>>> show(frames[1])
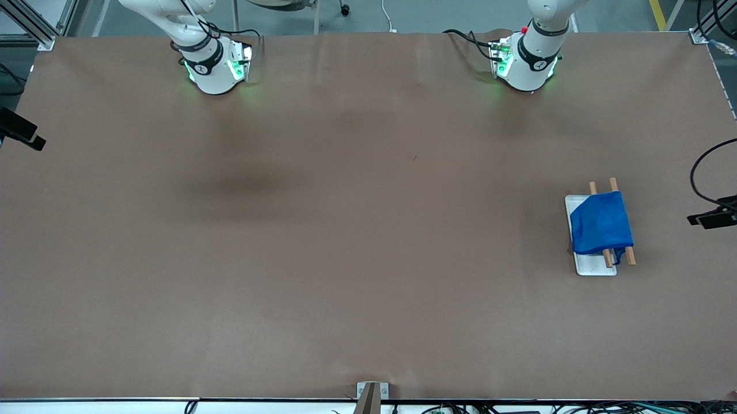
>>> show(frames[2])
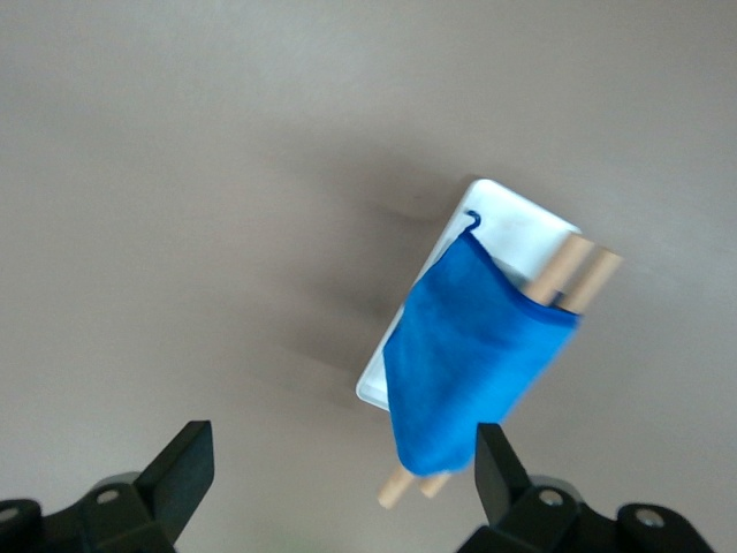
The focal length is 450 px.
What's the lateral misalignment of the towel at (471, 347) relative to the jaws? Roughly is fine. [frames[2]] Right by 0.08 m
